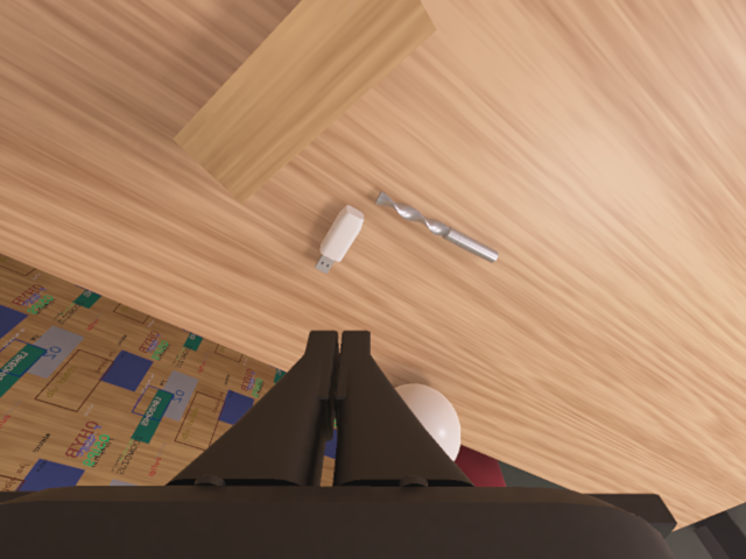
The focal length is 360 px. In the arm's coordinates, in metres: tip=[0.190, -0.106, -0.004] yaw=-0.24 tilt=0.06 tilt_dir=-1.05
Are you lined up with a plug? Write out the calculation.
Plug: at (339, 238)
Spot straight below the gripper: (347, 226)
Offset right in the picture: about -0.004 m
Offset up in the picture: about -0.007 m
Picture right, in the arm's axes = (cos(yaw), sin(yaw)) = (cos(-0.24), sin(-0.24)) = (0.971, -0.238)
Picture up, in the arm's axes = (-sin(yaw), cos(yaw)) = (0.238, 0.971)
Move = offset right * picture right + offset up * picture up = -0.004 * (0.971, -0.238) + (-0.007) * (0.238, 0.971) = (-0.006, -0.006) m
Target = tip + move = (0.190, -0.106) + (-0.006, -0.006) = (0.184, -0.112) m
Distance to move = sqrt((-0.006)^2 + (-0.006)^2) = 0.008 m
Lined up (within 0.02 m)? 0.008 < 0.02, so yes
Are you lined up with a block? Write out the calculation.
Block: at (300, 85)
Spot straight below the gripper: (347, 226)
Offset right in the picture: about -0.016 m
Offset up in the picture: about 0.069 m
Picture right, in the arm's axes = (cos(yaw), sin(yaw)) = (cos(-0.24), sin(-0.24)) = (0.971, -0.238)
Picture up, in the arm's axes = (-sin(yaw), cos(yaw)) = (0.238, 0.971)
Move = offset right * picture right + offset up * picture up = -0.016 * (0.971, -0.238) + 0.069 * (0.238, 0.971) = (0.001, 0.071) m
Target = tip + move = (0.190, -0.106) + (0.001, 0.071) = (0.191, -0.035) m
Distance to move = sqrt(0.001^2 + 0.071^2) = 0.071 m
Lined up (within 0.02 m)? 0.071 >= 0.02, so no
